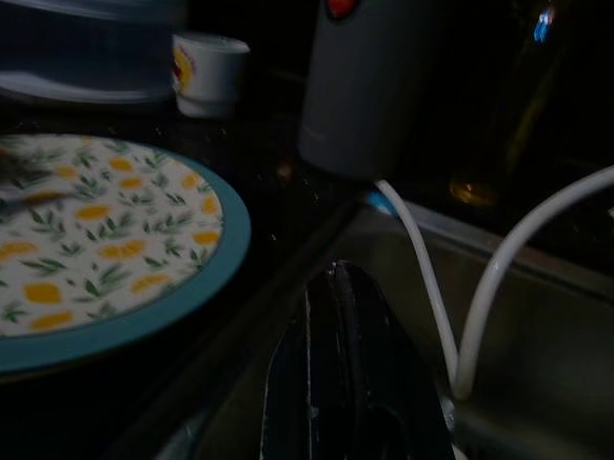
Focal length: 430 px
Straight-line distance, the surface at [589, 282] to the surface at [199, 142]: 386mm.
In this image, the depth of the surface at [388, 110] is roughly 380mm.
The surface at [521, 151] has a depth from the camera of 401mm.
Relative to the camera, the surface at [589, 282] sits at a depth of 382mm.
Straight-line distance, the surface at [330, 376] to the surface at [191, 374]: 146mm.
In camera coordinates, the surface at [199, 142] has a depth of 424mm.
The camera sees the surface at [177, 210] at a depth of 269mm.
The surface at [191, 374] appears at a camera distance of 199mm.
